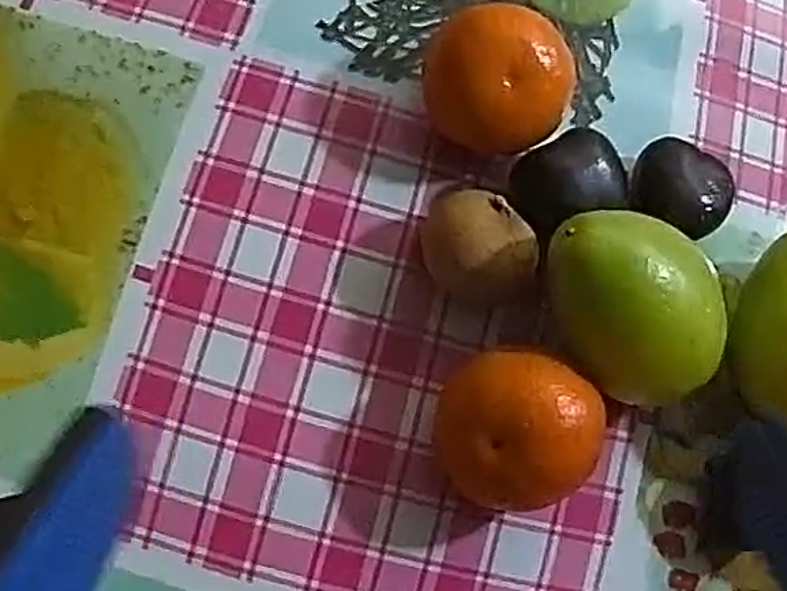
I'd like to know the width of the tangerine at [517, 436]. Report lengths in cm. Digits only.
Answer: 3.4
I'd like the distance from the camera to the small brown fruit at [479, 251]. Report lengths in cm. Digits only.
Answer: 17.9
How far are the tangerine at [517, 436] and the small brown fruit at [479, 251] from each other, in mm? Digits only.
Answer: 41
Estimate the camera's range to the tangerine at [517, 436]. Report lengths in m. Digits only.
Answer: 0.160
